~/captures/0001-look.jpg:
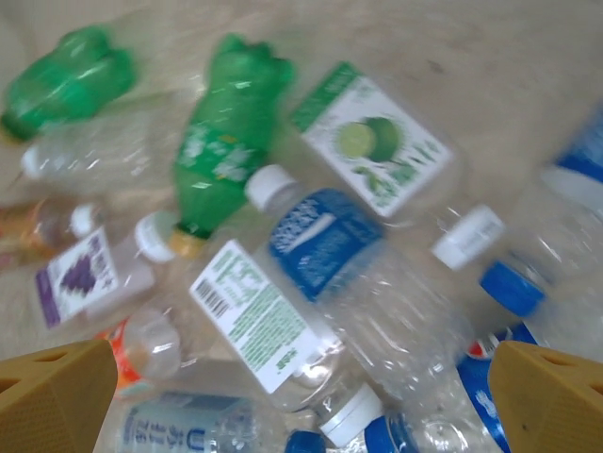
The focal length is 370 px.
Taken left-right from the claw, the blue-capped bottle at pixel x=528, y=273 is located 11.8 cm to the right.
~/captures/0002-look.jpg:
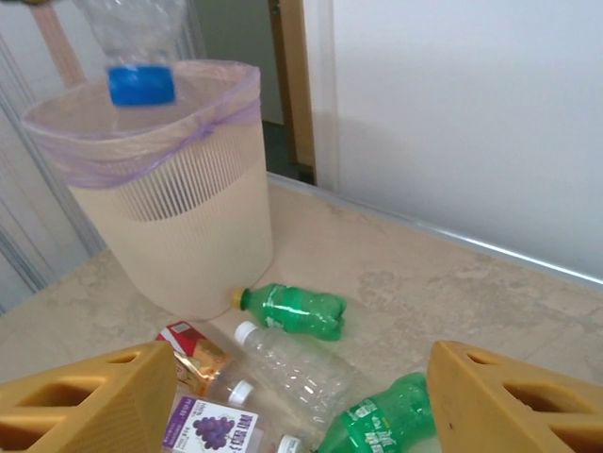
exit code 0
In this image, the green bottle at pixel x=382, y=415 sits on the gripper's right.
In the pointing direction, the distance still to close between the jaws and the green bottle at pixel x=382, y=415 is 17.0 cm.
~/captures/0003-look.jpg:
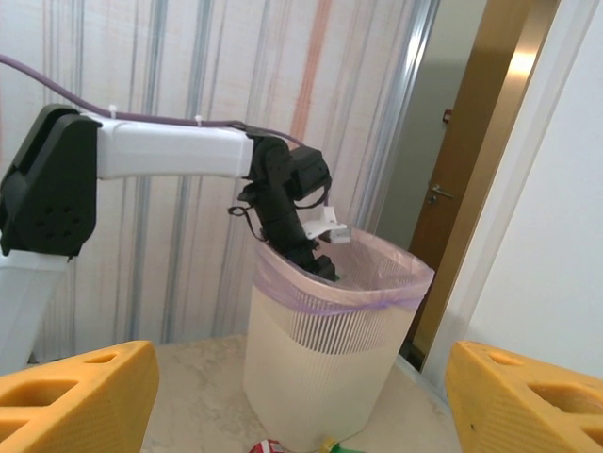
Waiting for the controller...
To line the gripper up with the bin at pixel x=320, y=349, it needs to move 2.5 cm to the right.
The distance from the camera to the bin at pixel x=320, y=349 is 50.3 cm.
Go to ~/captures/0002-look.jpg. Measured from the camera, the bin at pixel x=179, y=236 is 44.1 cm away.
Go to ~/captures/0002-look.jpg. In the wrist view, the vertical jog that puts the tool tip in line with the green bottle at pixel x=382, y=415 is 25.6 cm down.
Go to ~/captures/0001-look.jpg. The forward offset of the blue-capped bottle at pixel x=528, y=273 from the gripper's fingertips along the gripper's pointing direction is 9.3 cm.
